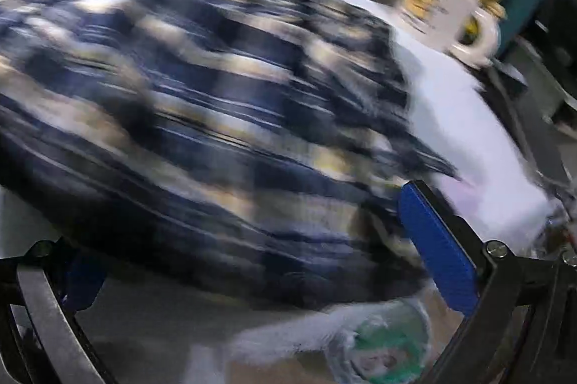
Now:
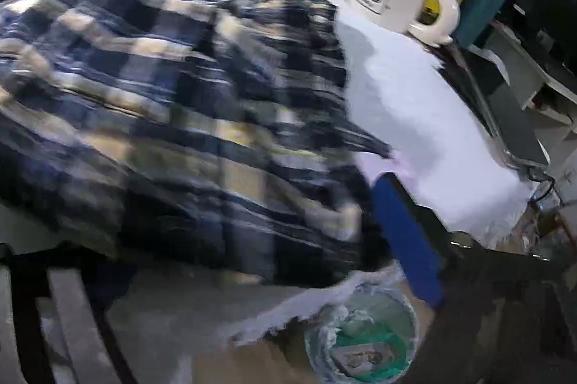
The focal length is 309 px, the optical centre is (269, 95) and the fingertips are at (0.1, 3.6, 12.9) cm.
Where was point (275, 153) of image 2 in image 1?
[373, 184]
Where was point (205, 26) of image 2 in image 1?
[293, 47]
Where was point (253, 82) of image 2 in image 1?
[353, 112]
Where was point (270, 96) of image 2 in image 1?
[367, 125]
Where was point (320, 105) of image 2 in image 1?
[400, 130]
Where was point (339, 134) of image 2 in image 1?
[420, 157]
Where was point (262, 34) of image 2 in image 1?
[353, 62]
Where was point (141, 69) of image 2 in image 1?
[236, 88]
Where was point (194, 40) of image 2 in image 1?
[286, 61]
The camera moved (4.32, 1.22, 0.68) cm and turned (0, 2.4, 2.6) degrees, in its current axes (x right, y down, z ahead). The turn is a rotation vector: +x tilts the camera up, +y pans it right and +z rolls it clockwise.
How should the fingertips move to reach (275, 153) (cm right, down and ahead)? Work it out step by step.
In image 1: (373, 184)
Lens distortion: too large to triangulate
Depth by eye ≈ 12.0 cm
Right of the camera = (x − centre x) × depth ÷ focal length = (275 − 269) × 12.0 ÷ 309 = 0.2 cm
Down from the camera = (y − centre y) × depth ÷ focal length = (153 − 95) × 12.0 ÷ 309 = 2.3 cm
From the fingertips = (right, down, depth) − fingertips = (0.2, 2.3, 12.0) − (0.1, 3.6, 12.9) = (0.1, -1.3, -0.9) cm
Between the fingers? maybe
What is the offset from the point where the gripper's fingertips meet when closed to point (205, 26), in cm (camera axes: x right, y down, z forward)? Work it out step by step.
In image 1: (293, 47)
Lens distortion: small
Corrected for the turn = (293, 47) rotated by (0, -2.4, -2.6) degrees = (278, 46)
Parallax in x = 278 − 205 = 73 px
Pixels from centre = 278 − 269 = 9 px
Depth = (focal length × move right − pixels from centre × move ahead) ÷ parallax = (309 × 4.32 − 9 × 0.68) ÷ 73 = (1334.88 − 6.12) ÷ 73 = 1328.76 ÷ 73 = 18.2 cm
Right of the camera ≈ -3.9 cm
Down from the camera ≈ -4.2 cm
From the fingertips = (right, down, depth) − fingertips = (-3.9, -4.2, 18.2) − (0.1, 3.6, 12.9) = (-4.0, -7.8, 5.3) cm
Between the fingers? no
